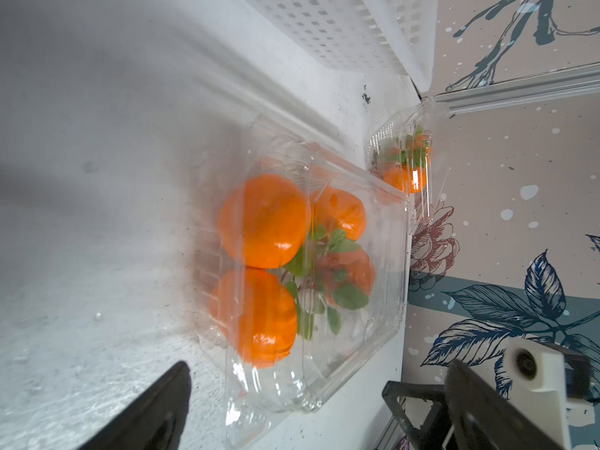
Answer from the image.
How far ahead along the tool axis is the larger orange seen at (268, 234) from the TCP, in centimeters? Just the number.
7.0
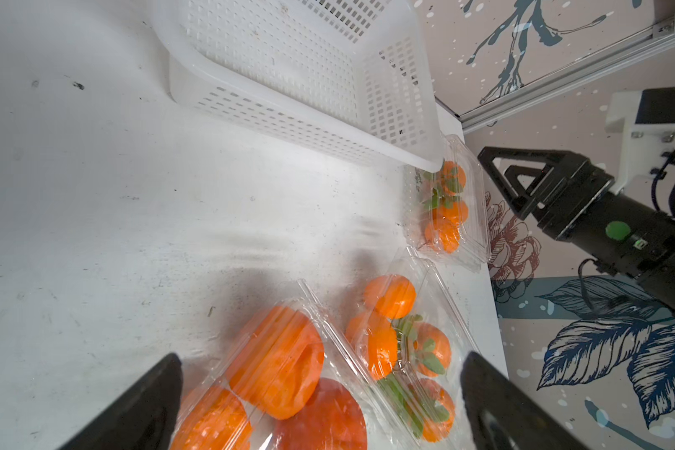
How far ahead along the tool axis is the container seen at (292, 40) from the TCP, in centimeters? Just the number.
37.1
